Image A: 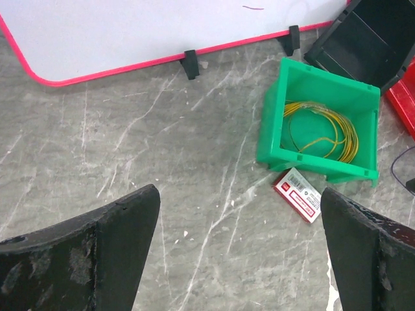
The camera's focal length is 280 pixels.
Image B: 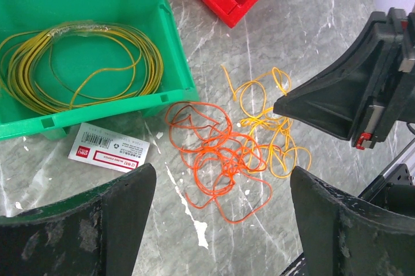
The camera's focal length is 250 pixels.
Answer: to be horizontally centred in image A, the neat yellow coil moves left.
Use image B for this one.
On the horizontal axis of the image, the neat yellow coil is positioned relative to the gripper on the left.
